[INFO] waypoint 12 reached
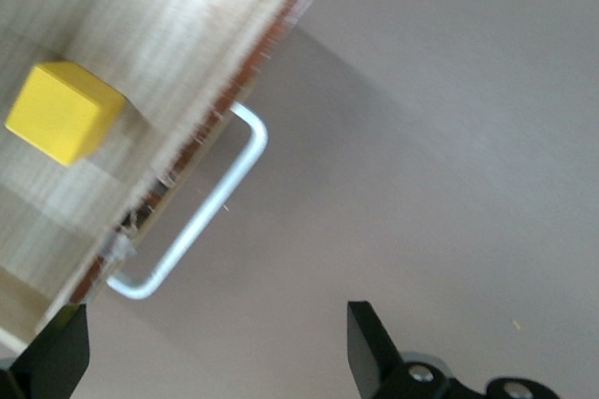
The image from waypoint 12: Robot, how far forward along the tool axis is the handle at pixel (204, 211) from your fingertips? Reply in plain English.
The approach depth from the fingertips to the handle at pixel (204, 211) is about 156 millimeters.
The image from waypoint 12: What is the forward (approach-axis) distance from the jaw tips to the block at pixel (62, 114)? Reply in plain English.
The approach depth from the fingertips to the block at pixel (62, 114) is about 123 millimeters.
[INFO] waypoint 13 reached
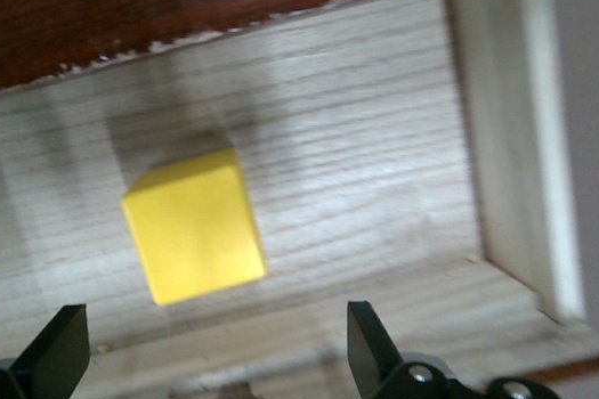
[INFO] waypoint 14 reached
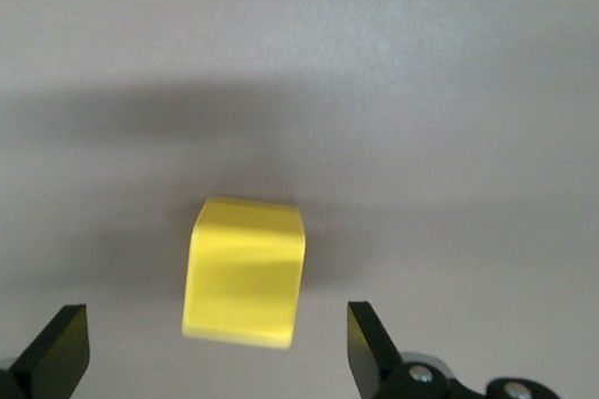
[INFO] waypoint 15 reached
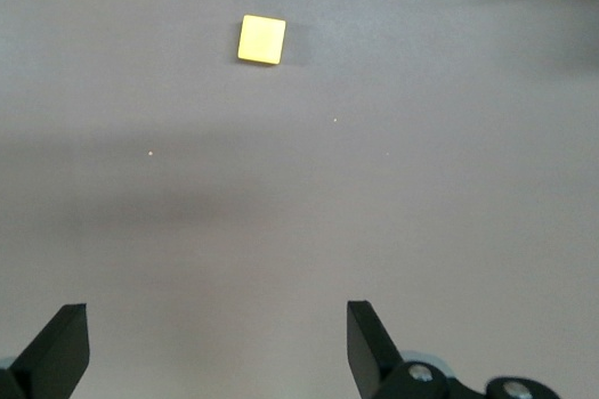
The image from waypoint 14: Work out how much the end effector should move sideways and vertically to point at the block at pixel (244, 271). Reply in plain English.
The alignment correction needed for the block at pixel (244, 271) in the gripper's own frame is 10 millimeters to the right and 4 millimeters up.
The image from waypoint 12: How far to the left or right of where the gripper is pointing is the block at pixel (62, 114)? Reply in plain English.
Centering the tool tip on the block at pixel (62, 114) calls for a sideways translation of 104 millimeters to the left.
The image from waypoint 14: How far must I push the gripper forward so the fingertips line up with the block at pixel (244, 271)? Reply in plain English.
Along where the gripper points, the separation between its tips and the block at pixel (244, 271) is 28 millimeters.
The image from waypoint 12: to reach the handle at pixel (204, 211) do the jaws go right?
No.
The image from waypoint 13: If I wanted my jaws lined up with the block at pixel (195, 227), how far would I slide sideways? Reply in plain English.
I need to move sideways to line up with the block at pixel (195, 227), and the move is 9 millimeters to the left.
